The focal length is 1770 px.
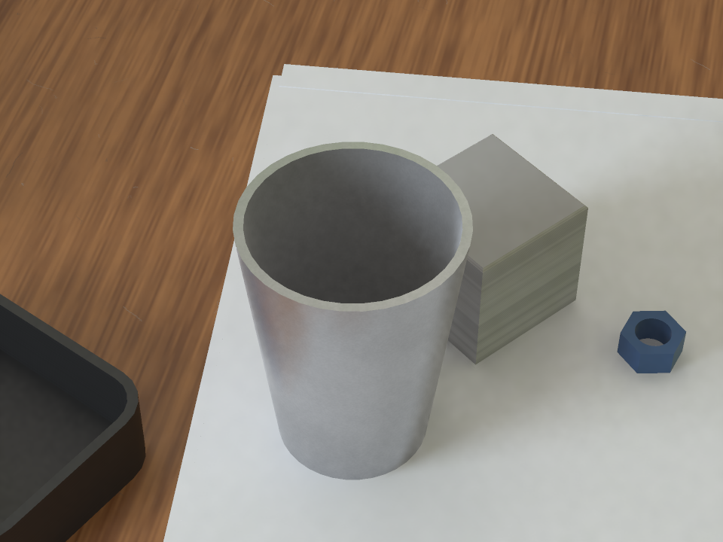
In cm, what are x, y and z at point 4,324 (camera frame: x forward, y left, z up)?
(110.0, 22.2, -3.3)

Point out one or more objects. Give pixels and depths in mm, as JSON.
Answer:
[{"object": "cube", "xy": [512, 248], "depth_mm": 570}]

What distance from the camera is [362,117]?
683 mm

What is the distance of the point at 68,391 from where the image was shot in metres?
1.098

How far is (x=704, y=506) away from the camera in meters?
0.558

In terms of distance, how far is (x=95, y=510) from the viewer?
1.040m

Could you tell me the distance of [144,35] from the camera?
1.347 metres

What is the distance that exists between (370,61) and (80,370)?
0.380m

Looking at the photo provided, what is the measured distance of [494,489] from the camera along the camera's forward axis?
0.562 m

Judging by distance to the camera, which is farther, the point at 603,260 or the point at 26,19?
the point at 26,19

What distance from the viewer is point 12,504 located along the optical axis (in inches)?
41.05

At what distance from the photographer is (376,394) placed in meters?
0.526

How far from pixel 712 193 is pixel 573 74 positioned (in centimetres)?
67.4

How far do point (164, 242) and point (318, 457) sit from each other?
0.654 meters

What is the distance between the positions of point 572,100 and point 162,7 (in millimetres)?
734

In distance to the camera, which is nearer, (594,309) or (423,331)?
(423,331)

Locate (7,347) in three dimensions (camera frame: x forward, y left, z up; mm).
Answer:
(1116, 223, -48)

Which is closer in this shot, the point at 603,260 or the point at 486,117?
the point at 603,260
